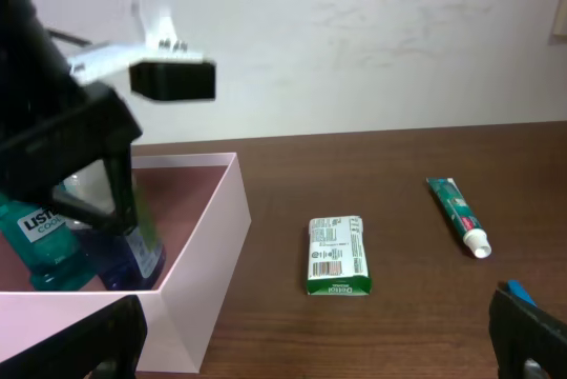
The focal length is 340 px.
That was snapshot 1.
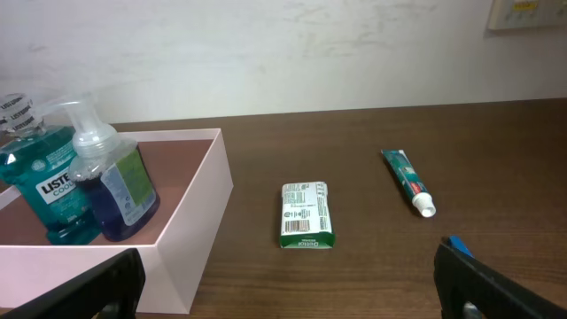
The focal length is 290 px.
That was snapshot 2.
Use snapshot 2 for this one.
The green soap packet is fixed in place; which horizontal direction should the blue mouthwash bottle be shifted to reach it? right
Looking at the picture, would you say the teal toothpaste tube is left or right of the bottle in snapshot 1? right
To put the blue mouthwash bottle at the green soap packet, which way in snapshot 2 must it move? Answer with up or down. down
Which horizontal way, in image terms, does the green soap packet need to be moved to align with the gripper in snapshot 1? left
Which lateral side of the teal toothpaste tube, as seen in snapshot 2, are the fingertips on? left
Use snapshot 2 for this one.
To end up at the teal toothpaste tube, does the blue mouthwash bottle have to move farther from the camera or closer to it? farther
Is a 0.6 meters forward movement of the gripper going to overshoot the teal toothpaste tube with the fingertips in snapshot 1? yes
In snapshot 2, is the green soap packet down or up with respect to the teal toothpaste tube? down
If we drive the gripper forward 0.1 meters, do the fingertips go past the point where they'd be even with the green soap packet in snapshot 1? no
